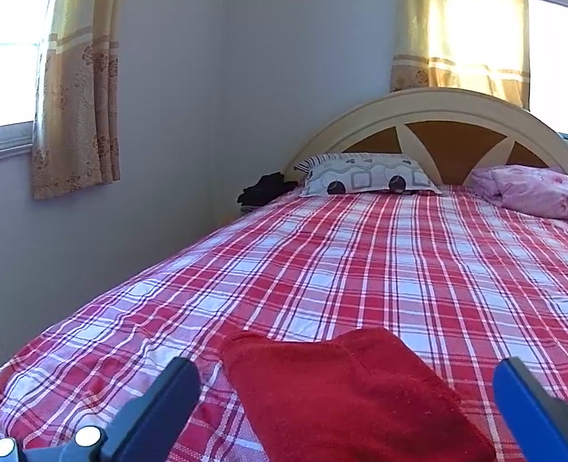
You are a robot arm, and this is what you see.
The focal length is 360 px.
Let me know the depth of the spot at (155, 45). 156.1 cm
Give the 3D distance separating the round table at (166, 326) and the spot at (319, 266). Not in frame
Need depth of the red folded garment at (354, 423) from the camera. 26.5 cm
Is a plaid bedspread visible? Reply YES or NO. YES
